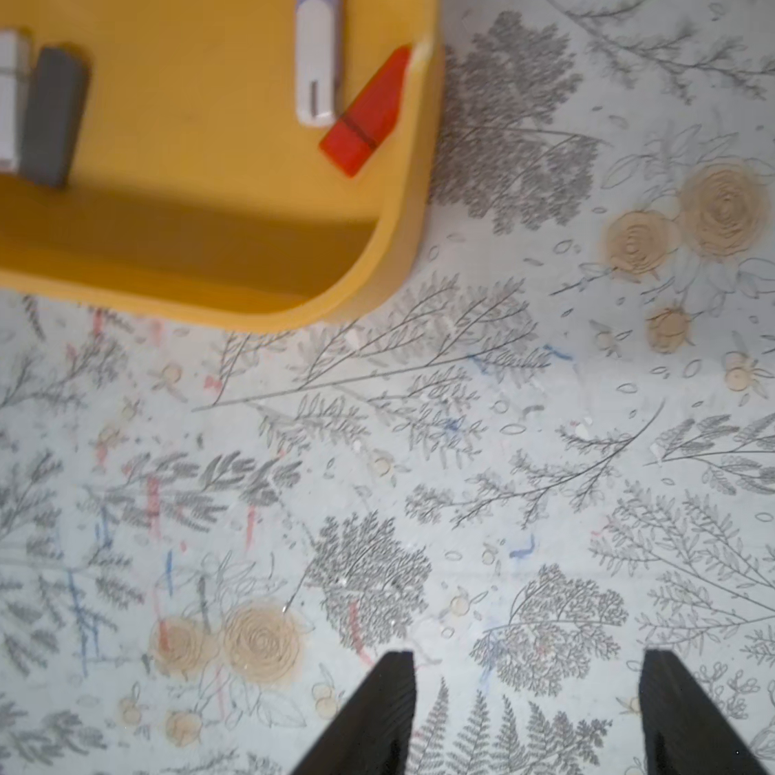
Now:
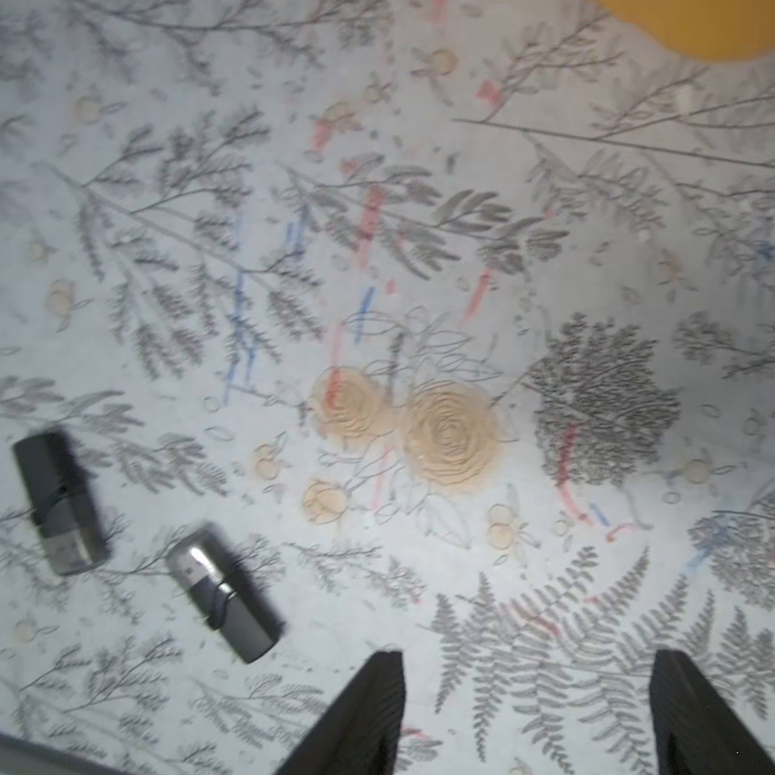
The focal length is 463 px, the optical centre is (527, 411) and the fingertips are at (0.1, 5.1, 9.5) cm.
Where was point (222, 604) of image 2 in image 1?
out of view
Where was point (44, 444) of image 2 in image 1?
out of view
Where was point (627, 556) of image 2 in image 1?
[430, 690]
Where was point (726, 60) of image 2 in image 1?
[370, 305]
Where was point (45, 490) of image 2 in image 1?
out of view
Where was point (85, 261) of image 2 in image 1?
out of view
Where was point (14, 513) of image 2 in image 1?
out of view
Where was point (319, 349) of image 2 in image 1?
[144, 609]
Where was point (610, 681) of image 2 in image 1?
out of view
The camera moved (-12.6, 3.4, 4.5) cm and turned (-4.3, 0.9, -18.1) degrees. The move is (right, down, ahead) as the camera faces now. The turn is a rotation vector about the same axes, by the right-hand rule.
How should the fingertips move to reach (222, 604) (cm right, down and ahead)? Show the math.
Match in image 1: out of view, so can't triangulate
Estimated depth ≈ 18.7 cm
Right of the camera ≈ -12.3 cm
Down from the camera ≈ 7.3 cm
From the fingertips = (right, down, depth) - fingertips = (-12.3, 7.3, 18.7) - (0.1, 5.1, 9.5) = (-12.4, 2.2, 9.2) cm
Between the fingers? no
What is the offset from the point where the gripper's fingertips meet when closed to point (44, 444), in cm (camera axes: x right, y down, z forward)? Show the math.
Match in image 1: out of view, so can't triangulate
Estimated depth ≈ 18.3 cm
Right of the camera = (x - centre x) × depth / focal length = (44 - 527) × 18.3 / 463 = -19.1 cm
Down from the camera = (y - centre y) × depth / focal length = (444 - 411) × 18.3 / 463 = 1.3 cm
From the fingertips = (right, down, depth) - fingertips = (-19.1, 1.3, 18.3) - (0.1, 5.1, 9.5) = (-19.2, -3.8, 8.8) cm
Between the fingers? no
